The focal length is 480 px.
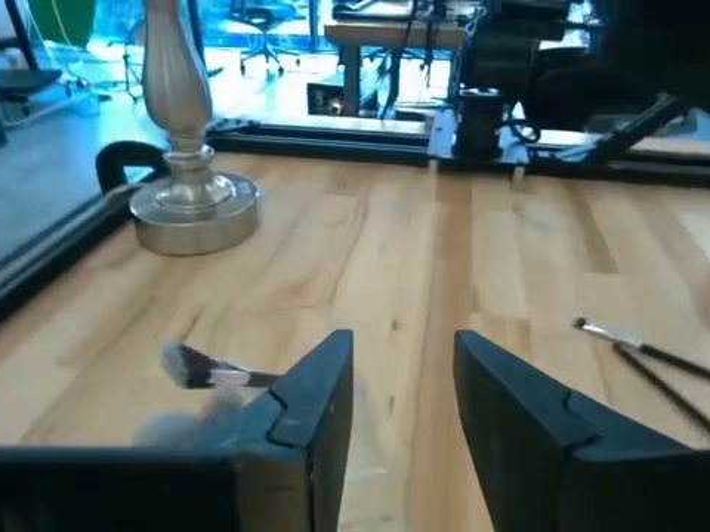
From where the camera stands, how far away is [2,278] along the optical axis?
0.390 m

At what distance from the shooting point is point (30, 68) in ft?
12.416

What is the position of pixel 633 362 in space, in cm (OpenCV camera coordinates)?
(19.6, 6.8, 33.0)

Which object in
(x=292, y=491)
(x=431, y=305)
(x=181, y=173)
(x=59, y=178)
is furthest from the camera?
(x=59, y=178)

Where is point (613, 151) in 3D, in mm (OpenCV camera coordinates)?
(309, -137, 567)

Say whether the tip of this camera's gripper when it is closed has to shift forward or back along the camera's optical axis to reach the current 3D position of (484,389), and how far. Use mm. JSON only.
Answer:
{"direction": "back", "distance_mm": 24}

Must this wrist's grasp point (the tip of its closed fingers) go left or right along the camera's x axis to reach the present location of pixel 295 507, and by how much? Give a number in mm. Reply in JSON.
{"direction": "left", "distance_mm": 19}

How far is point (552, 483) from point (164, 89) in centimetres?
42.5

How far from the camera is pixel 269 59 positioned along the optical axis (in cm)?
410.0

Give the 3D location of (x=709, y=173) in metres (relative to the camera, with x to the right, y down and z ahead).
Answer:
(0.426, -0.111, 0.564)

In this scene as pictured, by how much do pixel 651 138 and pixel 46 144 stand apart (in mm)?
3426

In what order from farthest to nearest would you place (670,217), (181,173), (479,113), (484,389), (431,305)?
(479,113)
(670,217)
(181,173)
(431,305)
(484,389)

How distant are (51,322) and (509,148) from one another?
1.751 feet

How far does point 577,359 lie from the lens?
0.334 m

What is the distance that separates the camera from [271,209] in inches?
20.70

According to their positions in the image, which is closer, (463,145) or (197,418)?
(197,418)

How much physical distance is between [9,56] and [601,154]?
480.5cm

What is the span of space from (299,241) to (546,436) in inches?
16.36

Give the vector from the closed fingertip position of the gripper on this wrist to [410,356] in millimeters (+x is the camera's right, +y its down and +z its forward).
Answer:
(27, 44, 229)

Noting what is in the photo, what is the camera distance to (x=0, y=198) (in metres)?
2.406

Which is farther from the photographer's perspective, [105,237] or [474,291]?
[105,237]

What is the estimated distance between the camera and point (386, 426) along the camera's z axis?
0.290m

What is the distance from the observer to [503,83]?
53.3 centimetres

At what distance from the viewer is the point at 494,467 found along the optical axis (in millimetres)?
81

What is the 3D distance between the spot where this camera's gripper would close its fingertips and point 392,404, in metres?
0.207

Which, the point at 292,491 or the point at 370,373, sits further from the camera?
the point at 370,373

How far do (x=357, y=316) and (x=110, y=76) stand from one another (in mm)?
4453
